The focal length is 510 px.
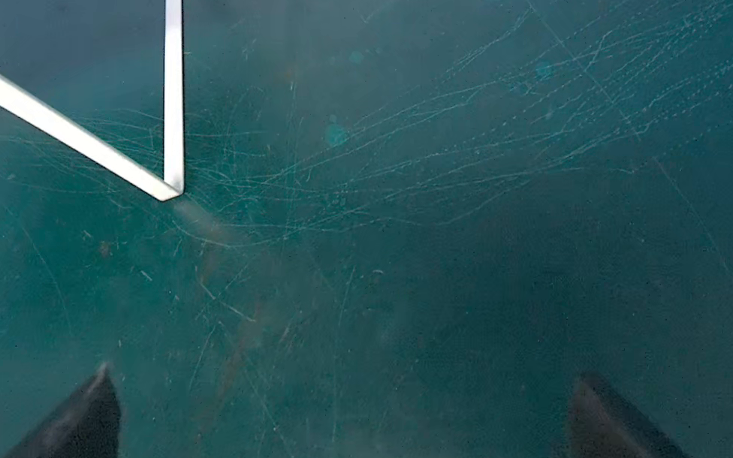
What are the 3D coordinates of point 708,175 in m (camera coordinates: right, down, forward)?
(0.143, -0.023, 0.224)

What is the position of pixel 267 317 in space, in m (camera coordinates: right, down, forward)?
(-0.048, 0.037, 0.250)

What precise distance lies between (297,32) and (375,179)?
110 millimetres

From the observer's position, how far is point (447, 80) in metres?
0.26

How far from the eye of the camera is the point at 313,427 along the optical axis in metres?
0.23

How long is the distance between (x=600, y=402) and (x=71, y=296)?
272mm

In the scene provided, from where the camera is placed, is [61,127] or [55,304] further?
[55,304]

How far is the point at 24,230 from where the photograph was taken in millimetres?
301

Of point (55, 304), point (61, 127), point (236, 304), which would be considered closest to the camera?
point (61, 127)

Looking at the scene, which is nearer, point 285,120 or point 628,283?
point 628,283

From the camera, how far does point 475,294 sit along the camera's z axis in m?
0.23

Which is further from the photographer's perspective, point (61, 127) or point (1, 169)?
point (1, 169)

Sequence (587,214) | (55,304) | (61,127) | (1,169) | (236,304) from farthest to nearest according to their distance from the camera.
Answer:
(1,169) → (55,304) → (236,304) → (587,214) → (61,127)

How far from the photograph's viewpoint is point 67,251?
289 millimetres

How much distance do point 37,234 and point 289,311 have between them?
173mm

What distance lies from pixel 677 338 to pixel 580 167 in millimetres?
71

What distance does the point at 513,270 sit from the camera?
0.23 metres

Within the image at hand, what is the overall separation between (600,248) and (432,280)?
0.07 metres

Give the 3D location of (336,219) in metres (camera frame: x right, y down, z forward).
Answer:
(-0.016, -0.007, 0.256)

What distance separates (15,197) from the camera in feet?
1.02

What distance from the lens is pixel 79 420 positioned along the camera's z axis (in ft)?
0.29

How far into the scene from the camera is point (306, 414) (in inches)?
9.16

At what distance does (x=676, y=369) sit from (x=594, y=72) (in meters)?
0.12
